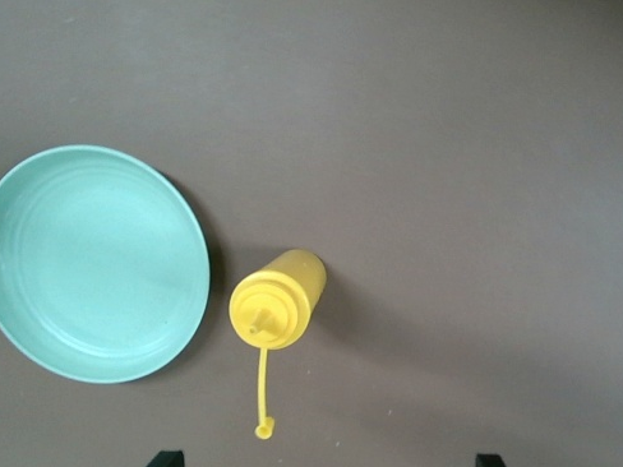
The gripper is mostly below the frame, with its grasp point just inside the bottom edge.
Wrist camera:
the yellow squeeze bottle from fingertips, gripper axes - left: 39 millimetres / up: 37 millimetres / forward: 118 millimetres
